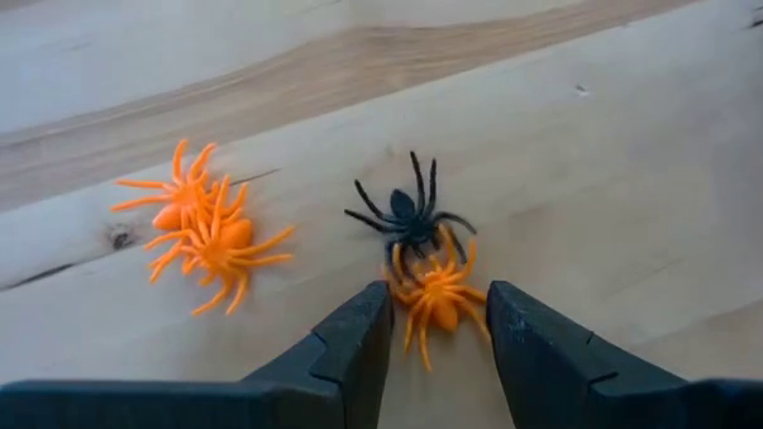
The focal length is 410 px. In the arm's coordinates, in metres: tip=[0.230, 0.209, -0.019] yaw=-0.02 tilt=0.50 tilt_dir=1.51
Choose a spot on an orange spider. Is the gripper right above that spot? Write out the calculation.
Orange spider: at (437, 292)
Where the gripper would land: (445, 302)
Error right in the image ≈ -0.003 m
Error up in the image ≈ 0.002 m
Image right, in the arm's axes = (cos(yaw), sin(yaw)) = (cos(-0.02), sin(-0.02)) = (1.000, -0.020)
Image up, in the arm's axes = (-sin(yaw), cos(yaw)) = (0.020, 1.000)
Move = error right × image right + error up × image up = -0.003 × (1.000, -0.020) + 0.002 × (0.020, 1.000) = (-0.003, 0.002) m
Target = tip + move = (0.230, 0.209) + (-0.003, 0.002) = (0.227, 0.211) m
Distance to move = √((-0.003)² + 0.002²) = 0.004 m
Lined up (within 0.02 m)? 0.004 < 0.02, so yes
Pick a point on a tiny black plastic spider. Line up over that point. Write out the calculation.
Tiny black plastic spider: at (411, 222)
Where the gripper would land: (445, 302)
Error right in the image ≈ -0.009 m
Error up in the image ≈ 0.021 m
Image right, in the arm's axes = (cos(yaw), sin(yaw)) = (cos(-0.02), sin(-0.02)) = (1.000, -0.020)
Image up, in the arm's axes = (-sin(yaw), cos(yaw)) = (0.020, 1.000)
Move = error right × image right + error up × image up = -0.009 × (1.000, -0.020) + 0.021 × (0.020, 1.000) = (-0.009, 0.021) m
Target = tip + move = (0.230, 0.209) + (-0.009, 0.021) = (0.221, 0.230) m
Distance to move = √((-0.009)² + 0.021²) = 0.023 m
Lined up already (within 0.02 m)? 0.023 ≥ 0.02, so no
